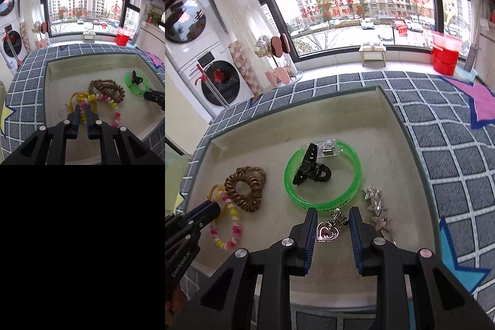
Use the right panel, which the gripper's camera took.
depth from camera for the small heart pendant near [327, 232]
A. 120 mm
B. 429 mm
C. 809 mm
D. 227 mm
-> A
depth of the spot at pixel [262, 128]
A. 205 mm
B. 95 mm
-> A
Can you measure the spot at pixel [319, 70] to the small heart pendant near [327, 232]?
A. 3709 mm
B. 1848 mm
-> B
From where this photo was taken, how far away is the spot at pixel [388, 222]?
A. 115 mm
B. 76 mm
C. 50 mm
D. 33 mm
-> A
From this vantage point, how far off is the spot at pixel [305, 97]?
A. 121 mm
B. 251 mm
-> B
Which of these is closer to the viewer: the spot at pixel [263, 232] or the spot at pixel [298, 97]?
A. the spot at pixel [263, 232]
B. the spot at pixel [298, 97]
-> A
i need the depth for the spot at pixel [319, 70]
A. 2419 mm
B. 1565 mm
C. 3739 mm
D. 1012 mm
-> B
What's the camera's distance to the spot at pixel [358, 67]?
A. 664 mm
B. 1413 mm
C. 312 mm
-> B
